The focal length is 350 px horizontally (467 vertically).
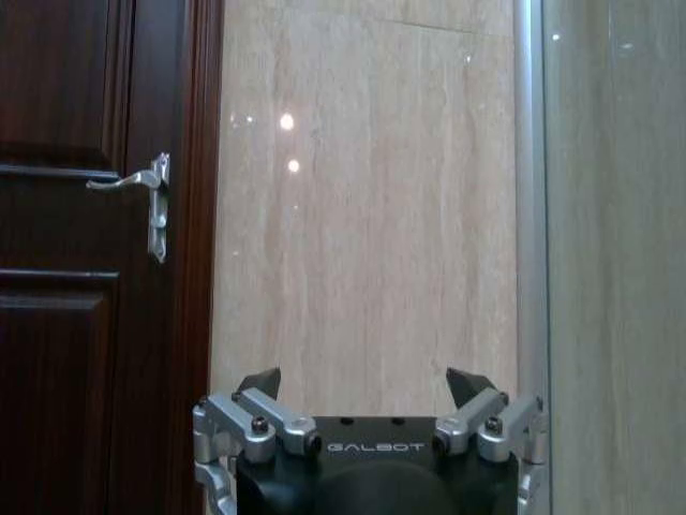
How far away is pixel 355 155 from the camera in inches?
22.27

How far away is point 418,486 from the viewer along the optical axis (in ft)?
0.372

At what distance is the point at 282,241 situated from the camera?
1.780 feet

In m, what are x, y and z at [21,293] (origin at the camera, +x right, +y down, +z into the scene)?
(-0.549, 0.037, 0.579)

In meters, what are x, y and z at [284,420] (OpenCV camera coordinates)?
(-0.024, 0.045, 0.133)

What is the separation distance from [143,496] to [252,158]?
46.8 cm

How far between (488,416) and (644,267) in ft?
2.194

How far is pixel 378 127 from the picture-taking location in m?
0.574

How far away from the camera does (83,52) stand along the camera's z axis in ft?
2.015

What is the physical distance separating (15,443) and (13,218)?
11.07 inches

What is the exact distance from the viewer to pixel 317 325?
1.779 ft

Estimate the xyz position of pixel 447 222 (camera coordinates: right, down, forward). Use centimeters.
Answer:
(17.0, -5.2, 57.9)

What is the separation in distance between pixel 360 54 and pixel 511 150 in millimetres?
290

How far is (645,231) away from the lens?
61.6 cm

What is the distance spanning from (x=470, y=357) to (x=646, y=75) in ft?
1.695

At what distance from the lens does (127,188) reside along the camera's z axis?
0.588m

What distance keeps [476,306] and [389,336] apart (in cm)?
15.4

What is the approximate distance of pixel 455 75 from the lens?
0.596 meters
